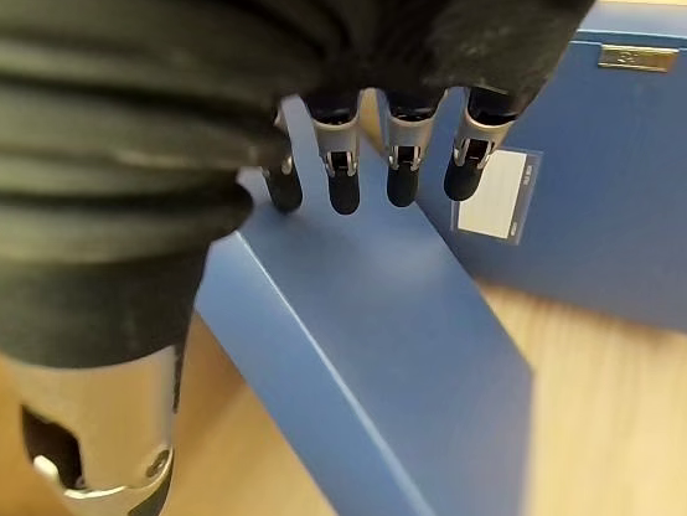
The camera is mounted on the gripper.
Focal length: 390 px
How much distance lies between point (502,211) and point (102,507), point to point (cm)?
approx 30.7 centimeters
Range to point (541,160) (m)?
Maybe 0.270 meters.
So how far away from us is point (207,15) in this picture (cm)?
4.2 centimeters.
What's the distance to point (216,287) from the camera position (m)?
That's 0.148 meters.
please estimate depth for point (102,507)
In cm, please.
Estimated at 7.1 centimeters.
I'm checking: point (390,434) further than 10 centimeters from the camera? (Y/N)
Y.
